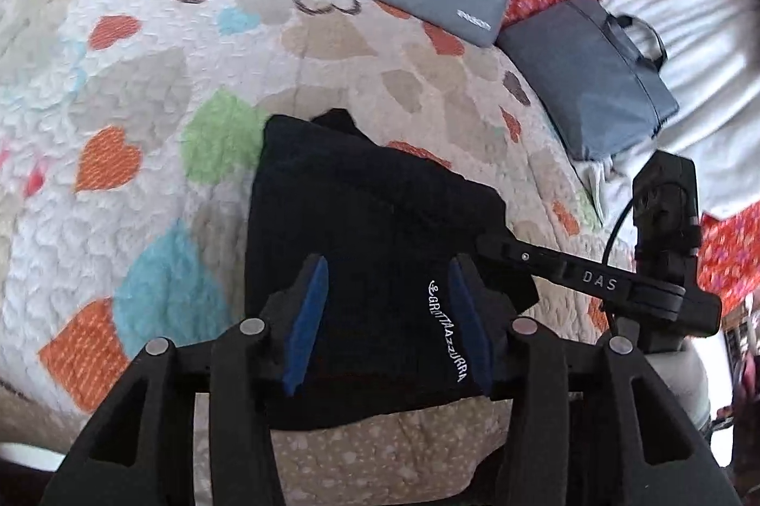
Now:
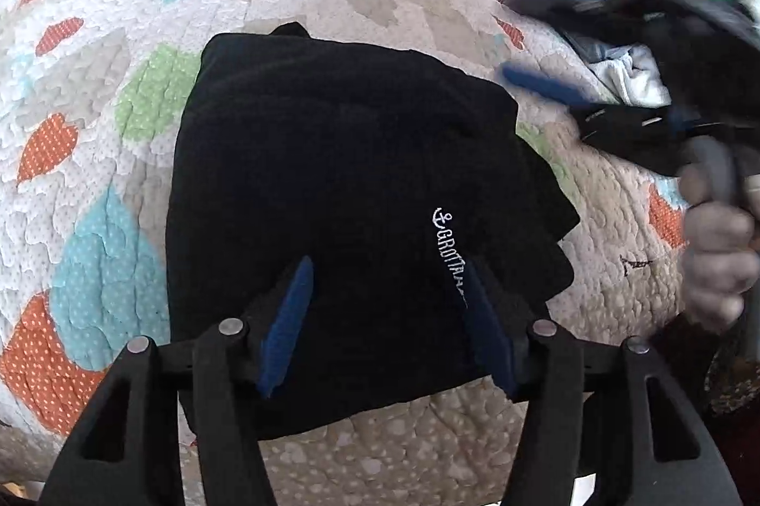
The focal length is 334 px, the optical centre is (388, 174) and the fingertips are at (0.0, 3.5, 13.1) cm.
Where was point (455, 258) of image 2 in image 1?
[441, 316]
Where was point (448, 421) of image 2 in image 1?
[408, 433]
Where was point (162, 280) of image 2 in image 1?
[224, 308]
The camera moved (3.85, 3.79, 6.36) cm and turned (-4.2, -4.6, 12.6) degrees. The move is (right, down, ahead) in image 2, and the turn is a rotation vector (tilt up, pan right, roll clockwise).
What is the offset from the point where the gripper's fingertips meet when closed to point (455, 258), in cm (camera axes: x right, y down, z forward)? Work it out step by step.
Match in image 1: (441, 316)
Lens distortion: too large to triangulate
Depth: about 13.6 cm
Right of the camera: about 2.8 cm
Down from the camera: about 3.6 cm
Offset = (right, down, depth) - fingertips = (2.8, 3.6, 13.6) - (0.0, 3.5, 13.1) = (2.8, 0.1, 0.5) cm
If I closed now, would that point be between the fingertips? maybe
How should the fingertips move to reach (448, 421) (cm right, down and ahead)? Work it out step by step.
Match in image 1: (408, 433)
Lens distortion: too large to triangulate
Depth: about 13.4 cm
Right of the camera: about 3.1 cm
Down from the camera: about 12.7 cm
Offset = (right, down, depth) - fingertips = (3.1, 12.7, 13.4) - (0.0, 3.5, 13.1) = (3.1, 9.2, 0.3) cm
If I closed now, would that point be between the fingertips? no
